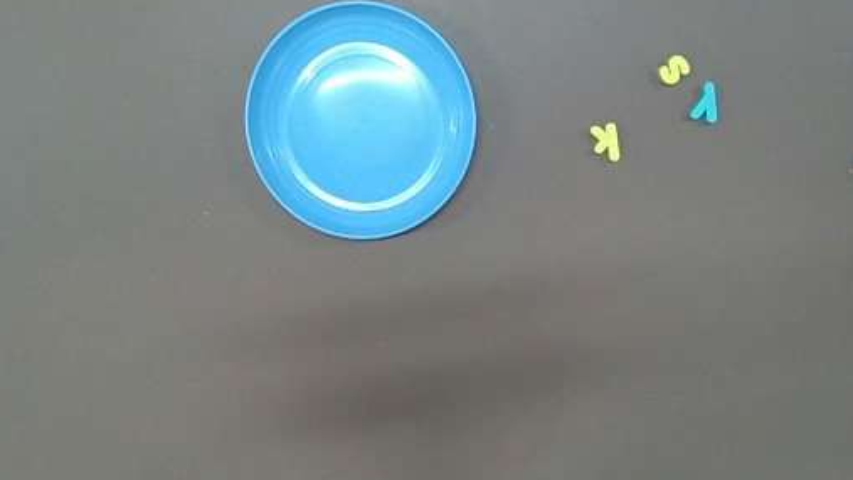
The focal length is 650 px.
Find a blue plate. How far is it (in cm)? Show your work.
Location: (360, 103)
Edges: (360, 2), (360, 238)
Span in the image = 238 − 2 = 236 px
Actual span ≈ 19.6 cm
Depth = focal length × actual span / span in the image = 650 × 19.6 / 236 = 54.0 cm
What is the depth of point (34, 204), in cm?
59.6
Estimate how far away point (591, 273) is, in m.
0.605
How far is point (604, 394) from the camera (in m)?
0.633
